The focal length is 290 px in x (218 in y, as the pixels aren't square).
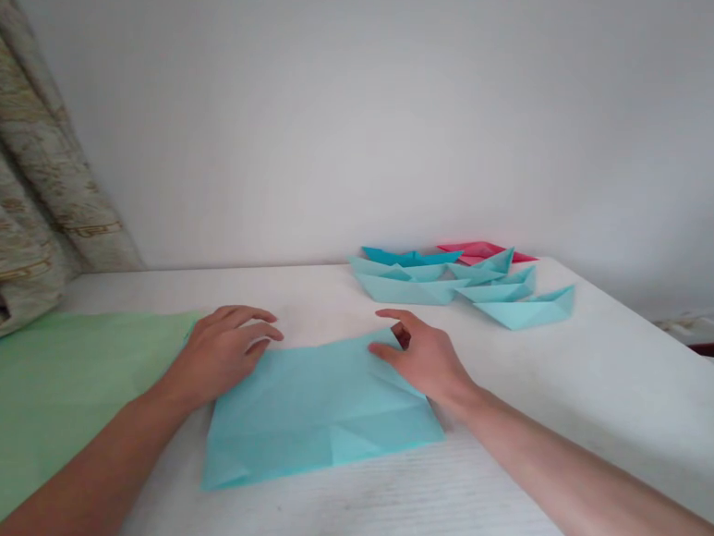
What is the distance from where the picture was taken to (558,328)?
42.4 cm

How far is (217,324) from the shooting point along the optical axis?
0.314m

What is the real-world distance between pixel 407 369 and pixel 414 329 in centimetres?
5.2

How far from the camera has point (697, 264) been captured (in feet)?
2.932

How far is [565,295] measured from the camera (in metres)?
0.434

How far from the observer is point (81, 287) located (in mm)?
492

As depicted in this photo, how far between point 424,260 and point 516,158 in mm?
383

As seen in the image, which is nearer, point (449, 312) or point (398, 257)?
point (449, 312)

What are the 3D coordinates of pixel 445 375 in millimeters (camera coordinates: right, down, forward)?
(86, 135, 294)

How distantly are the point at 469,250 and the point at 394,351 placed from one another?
340 mm

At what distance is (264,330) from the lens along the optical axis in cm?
33.8

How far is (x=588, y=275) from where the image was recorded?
30.77 inches

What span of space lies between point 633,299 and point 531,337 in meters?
0.838

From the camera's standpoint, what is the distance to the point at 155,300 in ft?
1.565

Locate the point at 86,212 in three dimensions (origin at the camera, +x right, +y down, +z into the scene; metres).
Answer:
(-0.371, -0.102, 0.386)

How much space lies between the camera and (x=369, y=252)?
0.557m

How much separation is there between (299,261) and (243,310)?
216mm

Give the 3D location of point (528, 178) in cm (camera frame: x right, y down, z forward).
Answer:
(39.2, -27.0, 62.6)

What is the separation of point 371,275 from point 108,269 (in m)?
0.444
